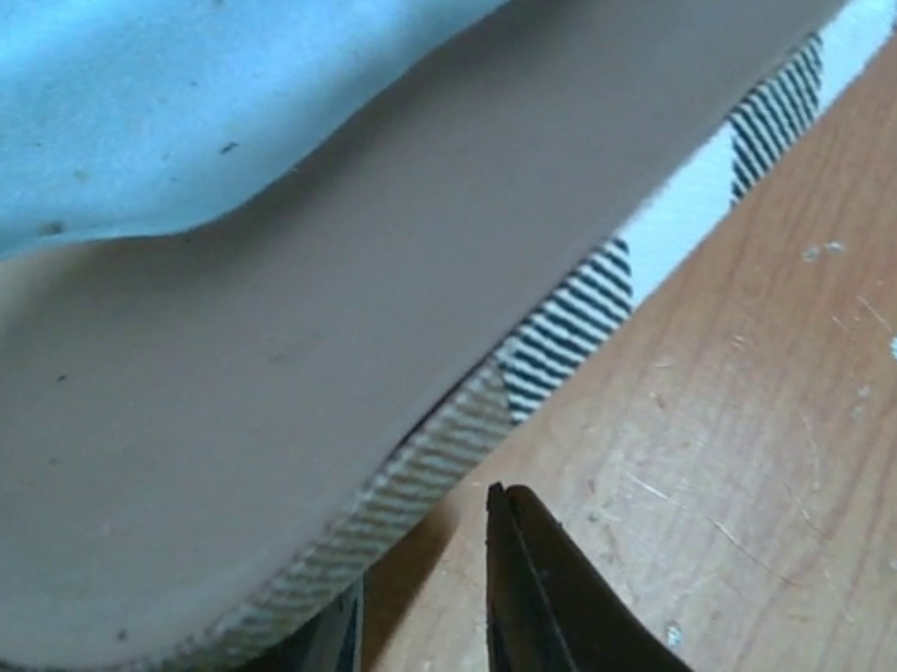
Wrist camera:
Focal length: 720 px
The light blue cloth at (x=102, y=24) lies ahead of the gripper tips, along the gripper axis, by 0.9 inches.
Compared with the fingertips, the light blue cloth at (x=102, y=24) sits off to the side by 1.6 inches to the left.
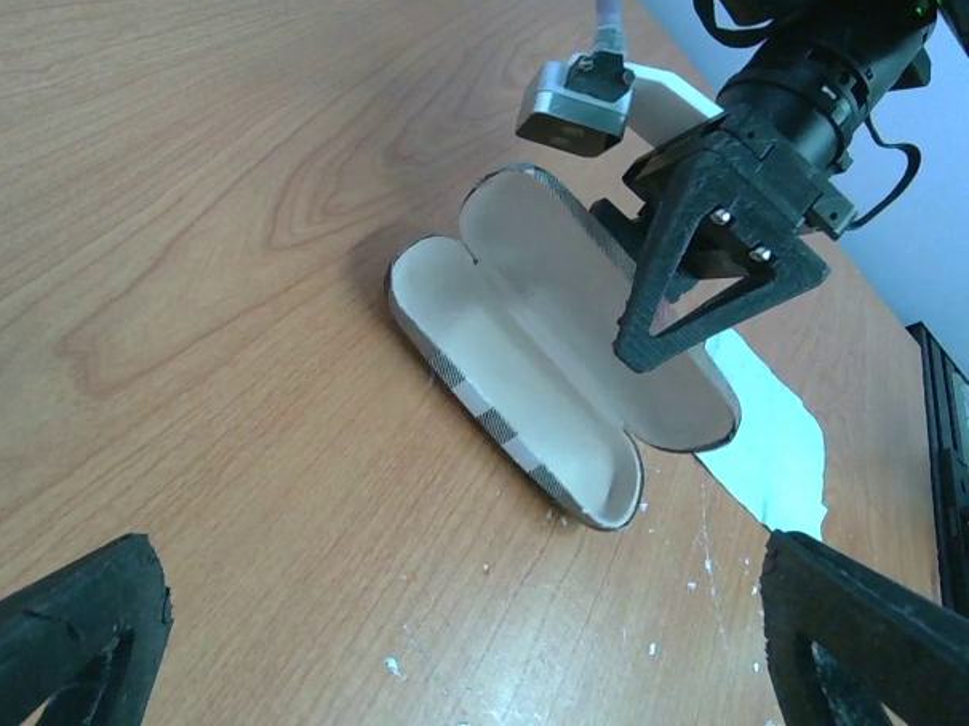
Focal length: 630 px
The light blue cloth at (x=771, y=466) lies ahead of the gripper tips, along the gripper axis, by 10.8 inches.
Compared with the fingertips, the light blue cloth at (x=771, y=466) sits off to the side by 8.2 inches to the right.
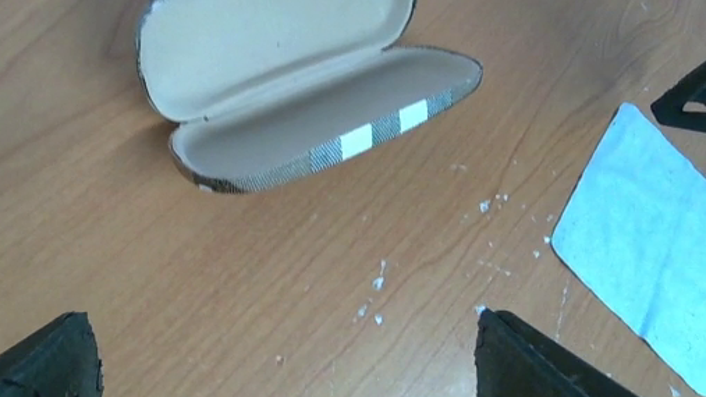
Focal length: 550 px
The light blue cloth at (x=642, y=224) lies ahead of the gripper tips, along the gripper axis, by 8.5 inches.
Compared with the fingertips, the light blue cloth at (x=642, y=224) sits off to the side by 8.8 inches to the right.
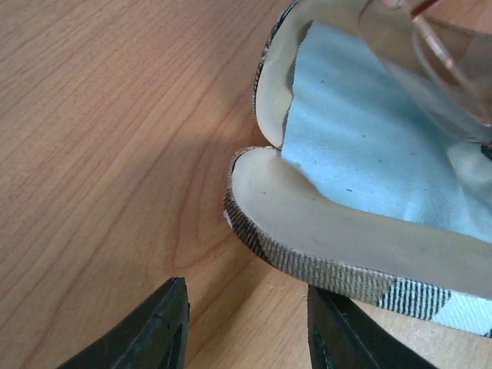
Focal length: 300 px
The light blue cloth at (x=359, y=138) lies ahead of the gripper tips, along the gripper axis, by 1.7 inches.
Compared with the fingertips, the light blue cloth at (x=359, y=138) sits off to the side by 1.7 inches to the right.
